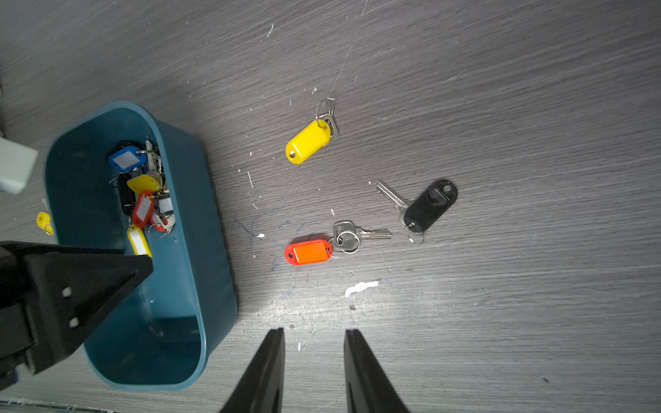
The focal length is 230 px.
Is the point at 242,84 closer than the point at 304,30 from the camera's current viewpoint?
No

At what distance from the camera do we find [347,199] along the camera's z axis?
21.8 centimetres

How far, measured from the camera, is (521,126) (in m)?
0.17

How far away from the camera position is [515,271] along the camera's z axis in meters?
0.18

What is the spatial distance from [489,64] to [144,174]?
0.35 metres

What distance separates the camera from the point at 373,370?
0.06 meters

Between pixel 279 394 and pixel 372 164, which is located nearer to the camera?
pixel 279 394

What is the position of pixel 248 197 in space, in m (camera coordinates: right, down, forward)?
(-0.079, -0.010, 0.250)

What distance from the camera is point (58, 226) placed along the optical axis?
0.761ft

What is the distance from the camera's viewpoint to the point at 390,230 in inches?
8.23

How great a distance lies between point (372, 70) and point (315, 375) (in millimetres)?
286

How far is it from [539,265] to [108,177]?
1.429 ft

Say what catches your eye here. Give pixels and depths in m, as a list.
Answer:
- red-tag key [308, 253]: 0.228 m
- black-fob key [428, 209]: 0.196 m
- yellow-tag key [308, 141]: 0.215 m
- table [501, 71]: 0.176 m

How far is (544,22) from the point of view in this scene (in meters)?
0.17

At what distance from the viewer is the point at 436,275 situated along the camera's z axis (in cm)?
20.1

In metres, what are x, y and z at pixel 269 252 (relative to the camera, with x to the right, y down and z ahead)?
(-0.057, 0.045, 0.249)

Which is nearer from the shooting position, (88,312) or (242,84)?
(88,312)

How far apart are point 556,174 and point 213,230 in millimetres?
297
